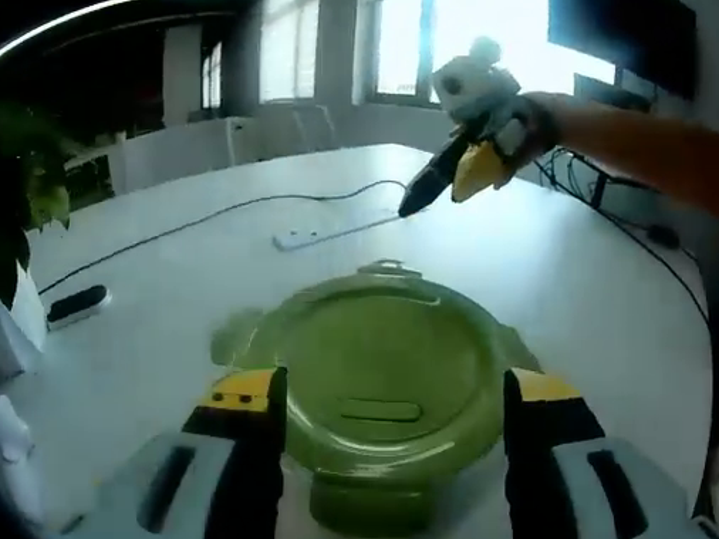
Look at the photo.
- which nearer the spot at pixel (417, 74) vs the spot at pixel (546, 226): the spot at pixel (546, 226)
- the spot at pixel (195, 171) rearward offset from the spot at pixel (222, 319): 62.3 cm
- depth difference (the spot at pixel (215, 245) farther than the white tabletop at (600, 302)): 13.8 cm
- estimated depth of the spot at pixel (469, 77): 22.2 cm
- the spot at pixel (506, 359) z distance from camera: 16.2 cm
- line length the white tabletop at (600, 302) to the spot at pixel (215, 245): 56.2 cm
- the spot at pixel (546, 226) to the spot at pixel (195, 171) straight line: 107.8 cm
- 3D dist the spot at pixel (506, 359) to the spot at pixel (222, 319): 27.2 cm
